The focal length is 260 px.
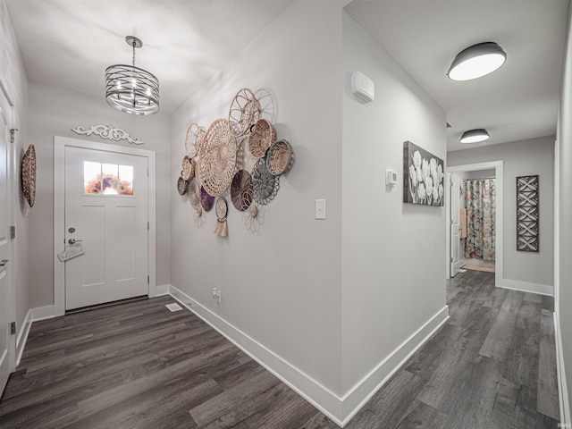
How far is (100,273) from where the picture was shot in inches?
130

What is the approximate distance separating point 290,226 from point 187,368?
1355mm

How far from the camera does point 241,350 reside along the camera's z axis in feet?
7.39

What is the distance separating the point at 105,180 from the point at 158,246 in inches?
43.0

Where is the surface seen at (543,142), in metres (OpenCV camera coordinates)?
(3.92, -1.09, 3.96)

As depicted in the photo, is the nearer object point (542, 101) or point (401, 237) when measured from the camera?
point (401, 237)

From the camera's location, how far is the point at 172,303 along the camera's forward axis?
11.1 feet

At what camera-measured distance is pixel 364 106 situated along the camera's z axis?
5.62ft

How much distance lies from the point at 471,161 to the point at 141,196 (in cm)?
544

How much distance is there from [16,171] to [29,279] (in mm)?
1421

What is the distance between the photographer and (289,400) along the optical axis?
1.67 meters

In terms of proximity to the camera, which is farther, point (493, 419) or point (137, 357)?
point (137, 357)

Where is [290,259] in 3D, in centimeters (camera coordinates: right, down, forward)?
(3, 32, 185)

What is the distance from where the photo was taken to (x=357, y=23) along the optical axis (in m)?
1.66

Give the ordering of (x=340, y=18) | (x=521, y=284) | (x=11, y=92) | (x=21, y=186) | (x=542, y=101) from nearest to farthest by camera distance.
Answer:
1. (x=340, y=18)
2. (x=11, y=92)
3. (x=21, y=186)
4. (x=542, y=101)
5. (x=521, y=284)

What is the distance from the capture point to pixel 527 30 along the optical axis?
176 cm

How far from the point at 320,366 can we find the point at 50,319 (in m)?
3.14

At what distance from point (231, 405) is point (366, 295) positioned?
110cm

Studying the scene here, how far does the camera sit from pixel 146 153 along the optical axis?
360 centimetres

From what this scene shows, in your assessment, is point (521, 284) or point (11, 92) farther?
point (521, 284)

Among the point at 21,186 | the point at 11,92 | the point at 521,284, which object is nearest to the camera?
the point at 11,92

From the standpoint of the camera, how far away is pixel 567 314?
4.96 ft

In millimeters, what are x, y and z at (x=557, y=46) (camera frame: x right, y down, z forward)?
(1970, -1223, 1895)
